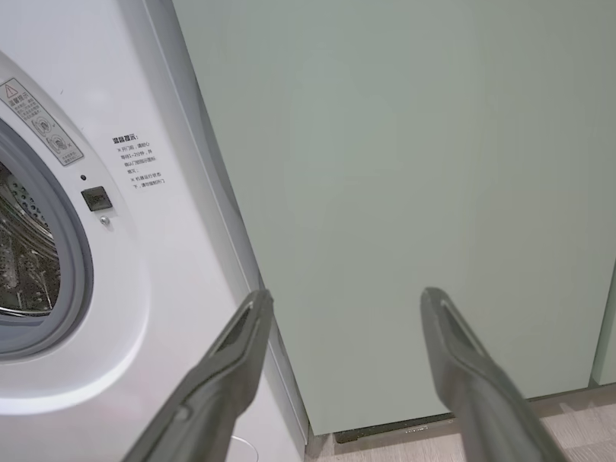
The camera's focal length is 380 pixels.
please estimate depth for the white washing machine located at (x=161, y=285)
(in centimetres) A rough figure will do. It's 42cm away.
How distant is the white washing machine located at (x=161, y=285) from pixel (x=537, y=372) (centimetres)? A rough figure will do. Straight line: 52cm.
What's the z-distance of pixel (x=582, y=433) from the camera (centimetres)? A rough figure will do. Maybe 52cm.
What's the camera depth reading for pixel (x=403, y=92) (centimetres)? A rough figure will do. The depth is 35cm.
Pixel (x=537, y=372) — depth (centimetres)? A rough figure will do. The depth is 49cm.
is pixel (x=203, y=55) closer than 70cm to the camera yep
